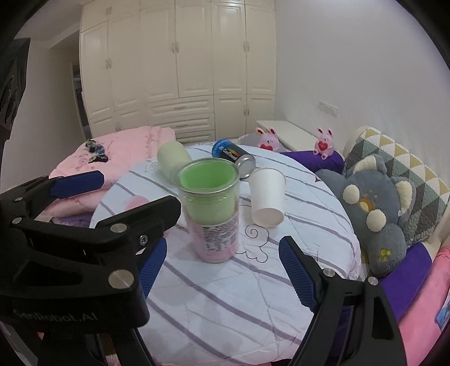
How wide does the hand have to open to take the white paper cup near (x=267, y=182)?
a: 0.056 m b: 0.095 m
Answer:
a
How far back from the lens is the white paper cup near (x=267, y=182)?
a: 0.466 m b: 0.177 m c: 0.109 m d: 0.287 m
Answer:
d
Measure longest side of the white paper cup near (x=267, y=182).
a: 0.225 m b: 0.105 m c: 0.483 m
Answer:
b
